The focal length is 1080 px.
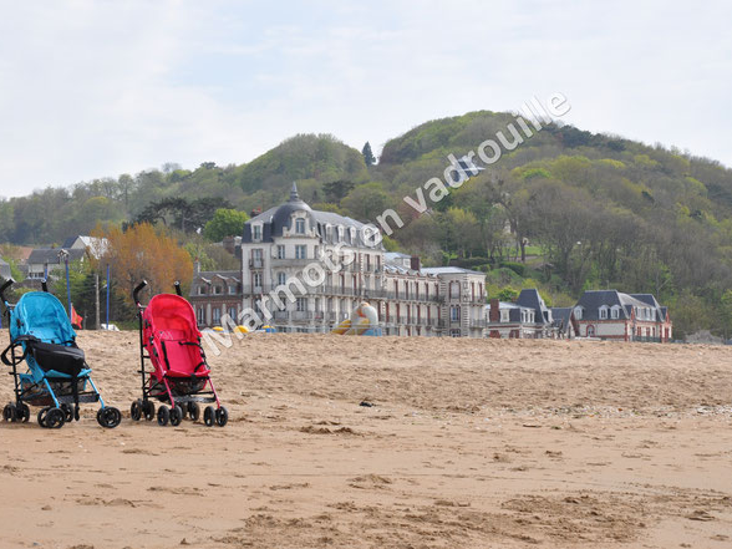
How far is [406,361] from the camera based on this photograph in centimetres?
2663

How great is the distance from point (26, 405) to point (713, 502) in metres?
9.07

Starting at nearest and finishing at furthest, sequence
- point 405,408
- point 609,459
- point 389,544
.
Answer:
point 389,544
point 609,459
point 405,408

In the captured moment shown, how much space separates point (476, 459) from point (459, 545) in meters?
4.81

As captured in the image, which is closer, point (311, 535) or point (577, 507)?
point (311, 535)

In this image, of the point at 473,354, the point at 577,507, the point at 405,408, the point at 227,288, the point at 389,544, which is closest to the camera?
the point at 389,544

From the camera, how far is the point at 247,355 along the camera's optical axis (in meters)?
24.8

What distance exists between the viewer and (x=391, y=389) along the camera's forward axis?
73.0 ft

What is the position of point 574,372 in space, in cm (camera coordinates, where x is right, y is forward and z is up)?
(510, 2648, -241)

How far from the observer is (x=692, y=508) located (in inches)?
410

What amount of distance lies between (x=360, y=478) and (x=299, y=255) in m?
58.4

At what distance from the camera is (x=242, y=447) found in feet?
43.5

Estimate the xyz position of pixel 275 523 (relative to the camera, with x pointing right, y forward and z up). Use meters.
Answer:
(-0.73, 8.67, -2.00)

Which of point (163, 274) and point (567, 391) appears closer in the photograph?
point (567, 391)

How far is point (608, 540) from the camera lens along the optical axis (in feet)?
29.0

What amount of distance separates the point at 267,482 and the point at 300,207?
60.0 metres

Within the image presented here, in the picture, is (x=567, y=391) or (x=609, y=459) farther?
(x=567, y=391)

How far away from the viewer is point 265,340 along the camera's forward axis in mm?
27959

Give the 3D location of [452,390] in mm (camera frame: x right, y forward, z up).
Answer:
(1816, 22675, -2432)

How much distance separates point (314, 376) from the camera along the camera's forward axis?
74.5ft

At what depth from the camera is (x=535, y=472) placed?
12.3 m

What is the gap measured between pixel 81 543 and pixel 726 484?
7454 mm

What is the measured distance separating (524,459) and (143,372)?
18.4ft
